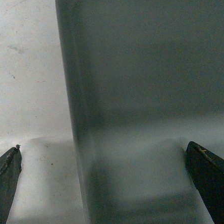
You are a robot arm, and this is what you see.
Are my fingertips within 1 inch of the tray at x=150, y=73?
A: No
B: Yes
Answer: A
